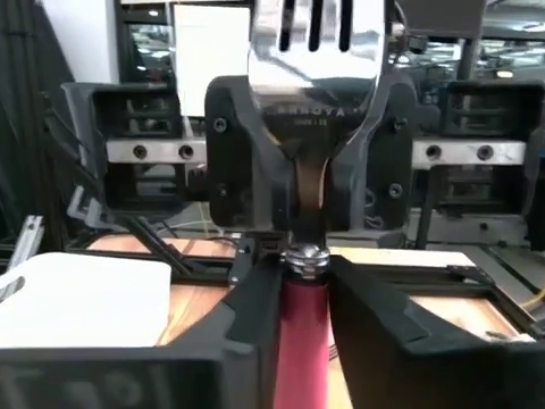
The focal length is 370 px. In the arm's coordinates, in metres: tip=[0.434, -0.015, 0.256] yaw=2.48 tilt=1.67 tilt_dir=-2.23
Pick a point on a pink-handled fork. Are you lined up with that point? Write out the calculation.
Pink-handled fork: at (300, 324)
Going straight down, the gripper lands at: (309, 266)
Offset right in the picture ≈ -0.003 m
Offset up in the picture ≈ -0.012 m
Picture right, in the arm's axes = (cos(yaw), sin(yaw)) = (cos(2.48), sin(2.48)) = (-0.789, 0.614)
Picture up, in the arm's axes = (-sin(yaw), cos(yaw)) = (-0.614, -0.789)
Move = offset right * picture right + offset up * picture up = -0.003 * (-0.789, 0.614) + (-0.012) * (-0.614, -0.789) = (0.010, 0.008) m
Goal = tip + move = (0.434, -0.015) + (0.010, 0.008) = (0.444, -0.007) m
Length of the move = sqrt(0.010^2 + 0.008^2) = 0.013 m
Lined up (within 0.02 m)? 0.013 < 0.02, so yes
